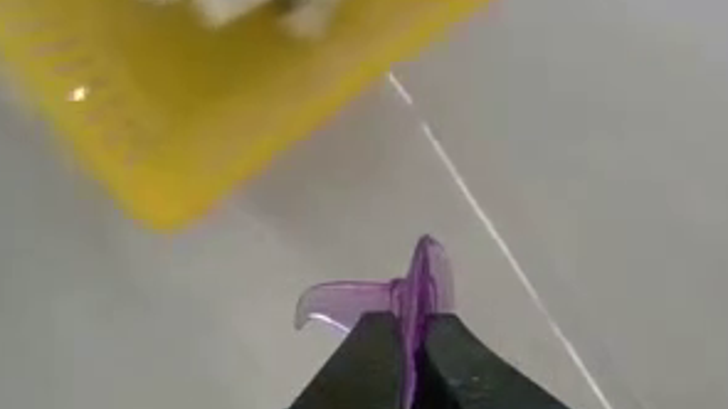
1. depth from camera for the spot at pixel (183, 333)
0.261 m
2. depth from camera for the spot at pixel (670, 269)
0.288 m
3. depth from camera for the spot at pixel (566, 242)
0.279 m
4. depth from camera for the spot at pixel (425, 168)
0.266 m
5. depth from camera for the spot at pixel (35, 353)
0.253 m
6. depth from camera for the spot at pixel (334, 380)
0.084 m
